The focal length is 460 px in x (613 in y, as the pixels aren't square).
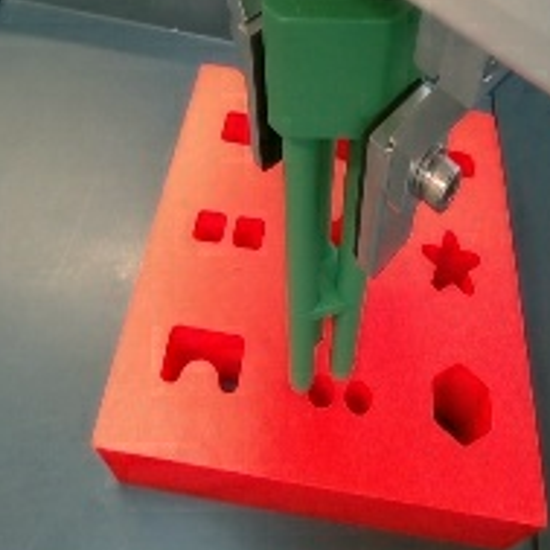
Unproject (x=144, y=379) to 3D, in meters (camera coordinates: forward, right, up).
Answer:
(0.243, -0.068, -0.041)

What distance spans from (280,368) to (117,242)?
0.529ft

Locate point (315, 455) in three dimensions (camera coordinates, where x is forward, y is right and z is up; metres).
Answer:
(0.227, 0.021, -0.068)

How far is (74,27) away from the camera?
449 millimetres

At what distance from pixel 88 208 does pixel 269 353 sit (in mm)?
187

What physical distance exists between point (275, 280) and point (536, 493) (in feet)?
0.54

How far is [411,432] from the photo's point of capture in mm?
232

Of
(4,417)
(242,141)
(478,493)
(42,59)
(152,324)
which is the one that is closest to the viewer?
(478,493)

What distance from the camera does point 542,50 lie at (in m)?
0.06

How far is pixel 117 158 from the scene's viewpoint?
1.238 feet

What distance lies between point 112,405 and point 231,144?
153 mm

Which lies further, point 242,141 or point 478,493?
point 242,141

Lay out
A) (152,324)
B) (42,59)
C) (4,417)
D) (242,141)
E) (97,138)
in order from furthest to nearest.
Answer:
(42,59), (97,138), (242,141), (4,417), (152,324)

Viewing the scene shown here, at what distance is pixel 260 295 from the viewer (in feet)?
0.87

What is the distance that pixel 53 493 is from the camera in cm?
26.6

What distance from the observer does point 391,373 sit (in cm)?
24.6

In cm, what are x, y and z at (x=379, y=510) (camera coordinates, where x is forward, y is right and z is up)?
(23.2, 5.5, -9.2)

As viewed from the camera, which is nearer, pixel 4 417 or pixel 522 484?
pixel 522 484

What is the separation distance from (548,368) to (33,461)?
0.32 meters

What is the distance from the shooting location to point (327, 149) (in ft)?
0.45

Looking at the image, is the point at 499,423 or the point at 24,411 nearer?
the point at 499,423

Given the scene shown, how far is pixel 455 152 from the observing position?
1.057 feet

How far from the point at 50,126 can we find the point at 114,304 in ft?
0.50
